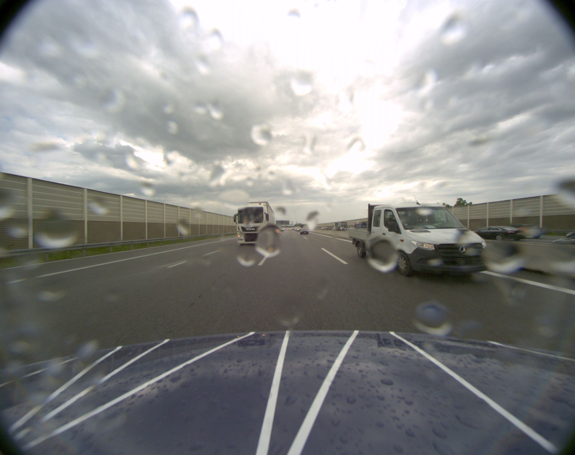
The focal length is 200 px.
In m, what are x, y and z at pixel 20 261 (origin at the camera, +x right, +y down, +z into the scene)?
(-16.67, 1.99, 12.53)

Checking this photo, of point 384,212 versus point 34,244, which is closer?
point 384,212

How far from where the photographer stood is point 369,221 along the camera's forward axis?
36.3 feet

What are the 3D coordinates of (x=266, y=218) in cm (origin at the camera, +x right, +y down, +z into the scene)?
(-203, -99, 1827)

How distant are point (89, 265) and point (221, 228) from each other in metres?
47.7

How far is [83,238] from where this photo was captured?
18.7m

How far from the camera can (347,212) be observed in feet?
36.1

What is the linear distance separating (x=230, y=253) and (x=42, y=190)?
1608 centimetres

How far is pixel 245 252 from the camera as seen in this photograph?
13.5 m

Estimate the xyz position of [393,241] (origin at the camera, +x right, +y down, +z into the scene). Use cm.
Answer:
(406, 44, 781)

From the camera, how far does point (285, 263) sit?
9238 mm

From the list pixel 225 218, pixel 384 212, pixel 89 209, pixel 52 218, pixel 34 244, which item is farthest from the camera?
pixel 225 218

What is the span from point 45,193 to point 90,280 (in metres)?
15.9

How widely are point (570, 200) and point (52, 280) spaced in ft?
167

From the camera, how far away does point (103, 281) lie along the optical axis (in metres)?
6.86

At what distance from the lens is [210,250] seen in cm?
1524

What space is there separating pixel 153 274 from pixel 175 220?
1180 inches

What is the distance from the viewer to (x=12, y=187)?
14.0 meters

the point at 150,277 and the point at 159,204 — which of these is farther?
the point at 159,204

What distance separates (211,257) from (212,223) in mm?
41183

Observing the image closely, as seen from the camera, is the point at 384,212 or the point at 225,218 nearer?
the point at 384,212

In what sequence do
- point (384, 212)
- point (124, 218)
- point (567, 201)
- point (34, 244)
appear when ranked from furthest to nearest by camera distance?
point (567, 201) → point (124, 218) → point (34, 244) → point (384, 212)

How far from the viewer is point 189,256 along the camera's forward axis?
40.9ft
